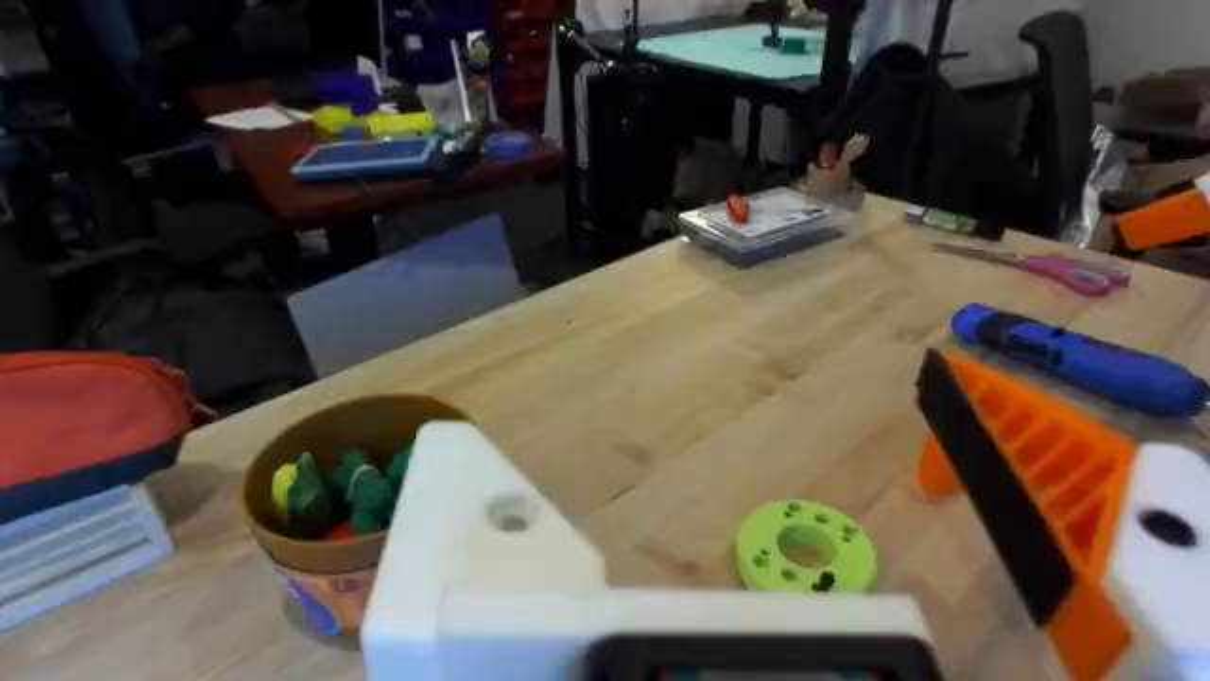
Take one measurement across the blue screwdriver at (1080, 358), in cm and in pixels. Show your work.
Actual span ≈ 4.6 cm
Edge pixels: (1072, 386), (1087, 335)
Apparent span = sqrt((1087 - 1072)^2 + (386 - 335)^2) = 53 px
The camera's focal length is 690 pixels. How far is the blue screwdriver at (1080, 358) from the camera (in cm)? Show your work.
Distance = focal length * actual span / apparent span = 690 * 4.6 / 53 = 59.9 cm
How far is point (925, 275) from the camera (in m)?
0.82
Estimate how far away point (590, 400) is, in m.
0.63
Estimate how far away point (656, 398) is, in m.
0.63
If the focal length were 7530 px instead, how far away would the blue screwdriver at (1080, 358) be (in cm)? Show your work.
Distance = focal length * actual span / apparent span = 7530 * 4.6 / 53 = 653.5 cm
